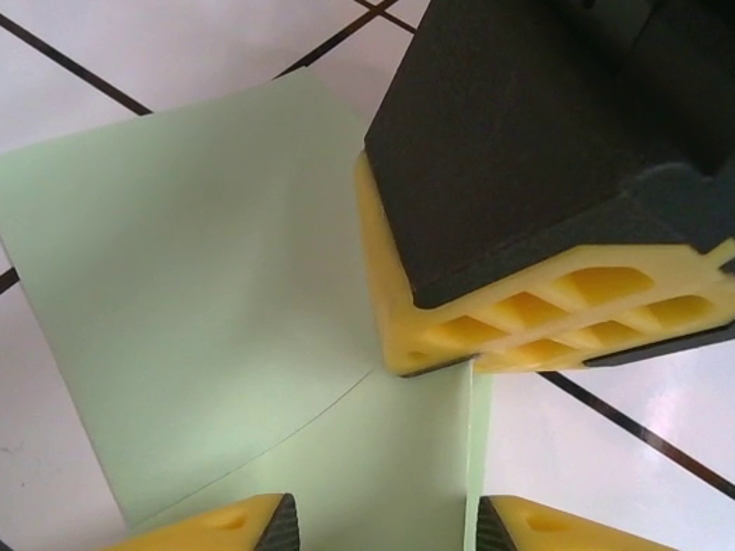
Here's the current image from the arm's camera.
Q1. Approach-axis distance from fingertips to the pale mint-green sheet @ 183,243, please. In centimetres, please.
A1. 6.4 cm

Q2. Up or down, in the image from the gripper's camera, to point the fingers at the pale mint-green sheet @ 183,243?
A2. up

Q3. Exercise: find the lateral displacement from the fingertips to the pale mint-green sheet @ 183,243. In centimetres, please.
A3. left by 5.1 cm

